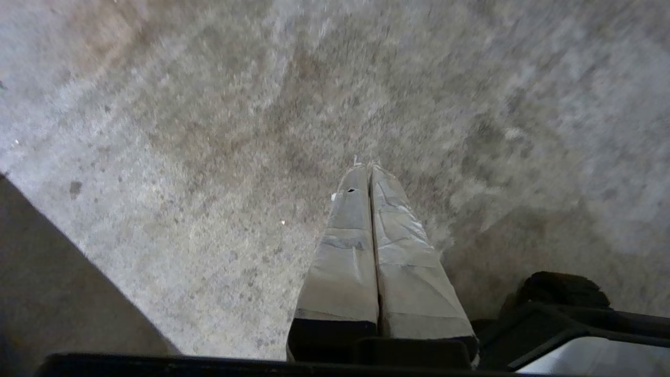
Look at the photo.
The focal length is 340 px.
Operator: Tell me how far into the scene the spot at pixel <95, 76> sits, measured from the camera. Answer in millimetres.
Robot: 525 mm
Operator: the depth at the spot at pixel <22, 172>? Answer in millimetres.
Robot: 540 mm
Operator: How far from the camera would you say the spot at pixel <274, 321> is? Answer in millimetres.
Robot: 563 mm
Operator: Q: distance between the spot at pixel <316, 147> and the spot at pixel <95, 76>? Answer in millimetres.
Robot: 365 mm
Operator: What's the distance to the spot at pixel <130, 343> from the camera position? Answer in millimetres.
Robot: 566 mm
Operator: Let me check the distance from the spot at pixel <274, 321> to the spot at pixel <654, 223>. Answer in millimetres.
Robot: 644 mm
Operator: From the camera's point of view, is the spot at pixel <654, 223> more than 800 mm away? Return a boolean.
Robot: False
